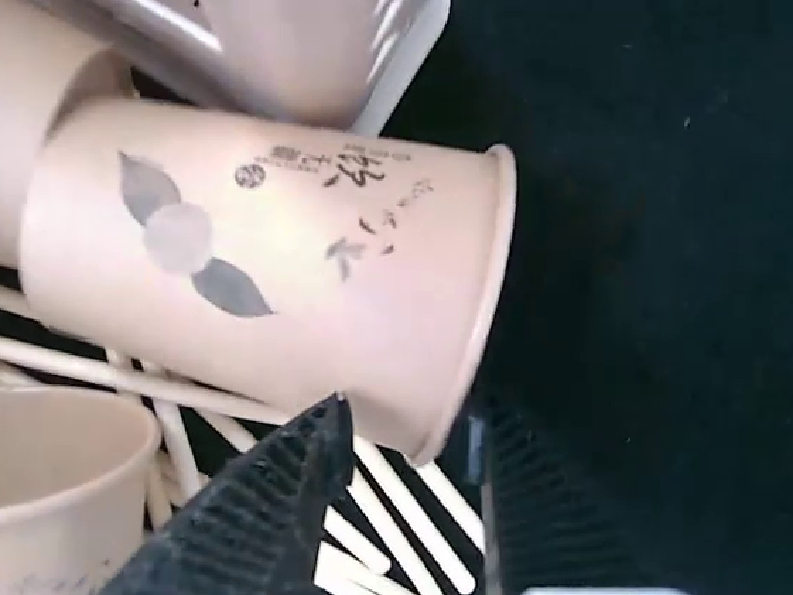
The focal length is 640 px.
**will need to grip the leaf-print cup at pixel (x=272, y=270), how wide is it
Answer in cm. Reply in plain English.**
Looks like 6.2 cm.

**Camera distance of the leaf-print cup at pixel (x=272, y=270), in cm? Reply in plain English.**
The depth is 13.0 cm.

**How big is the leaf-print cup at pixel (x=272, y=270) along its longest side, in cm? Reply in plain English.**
I'd say 9.7 cm.

